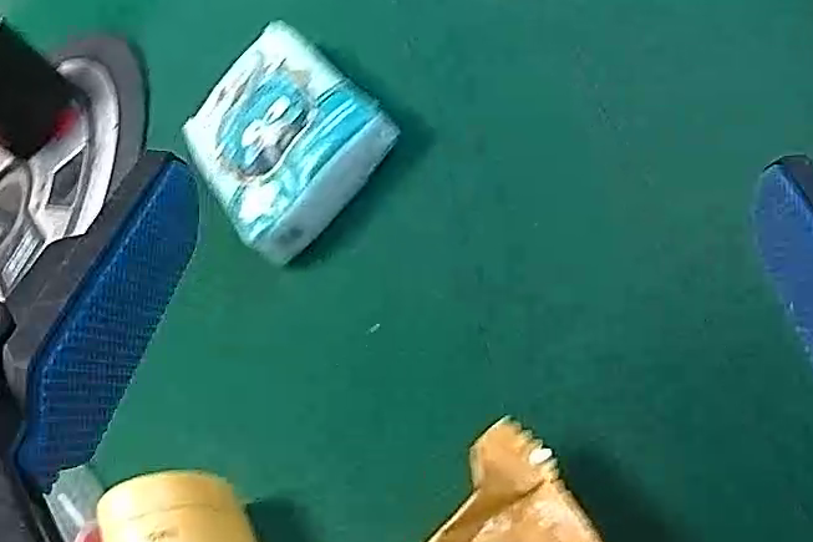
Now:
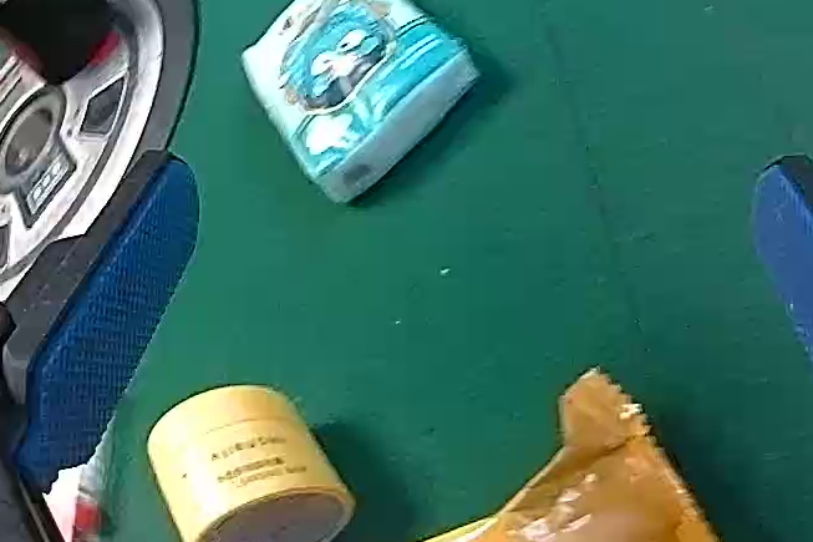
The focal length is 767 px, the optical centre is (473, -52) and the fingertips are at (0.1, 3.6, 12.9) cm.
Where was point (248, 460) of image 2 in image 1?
out of view
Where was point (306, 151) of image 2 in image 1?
[241, 220]
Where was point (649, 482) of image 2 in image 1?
[558, 525]
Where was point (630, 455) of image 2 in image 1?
[540, 499]
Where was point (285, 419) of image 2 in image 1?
[212, 503]
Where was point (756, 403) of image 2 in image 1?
[663, 445]
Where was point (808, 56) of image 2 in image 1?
[712, 96]
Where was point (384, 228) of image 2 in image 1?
[314, 290]
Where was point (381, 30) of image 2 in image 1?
[303, 99]
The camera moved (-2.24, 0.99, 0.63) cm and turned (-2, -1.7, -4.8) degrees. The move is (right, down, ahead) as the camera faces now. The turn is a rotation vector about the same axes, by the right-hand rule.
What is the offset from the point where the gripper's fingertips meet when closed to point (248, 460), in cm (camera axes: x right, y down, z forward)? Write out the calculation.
Same point in image 1: out of view, so can't triangulate
Depth ≈ 14.0 cm
Right of the camera ≈ -5.1 cm
Down from the camera ≈ 11.6 cm
Offset = (right, down, depth) - fingertips = (-5.1, 11.6, 14.0) - (0.1, 3.6, 12.9) = (-5.2, 8.0, 1.1) cm
Between the fingers? no
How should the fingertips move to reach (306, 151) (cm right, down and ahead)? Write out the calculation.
Same point in image 1: (241, 220)
Lens distortion: too large to triangulate
Depth ≈ 21.6 cm
Right of the camera ≈ -4.9 cm
Down from the camera ≈ 6.0 cm
Offset = (right, down, depth) - fingertips = (-4.9, 6.0, 21.6) - (0.1, 3.6, 12.9) = (-5.0, 2.4, 8.7) cm
Between the fingers? no
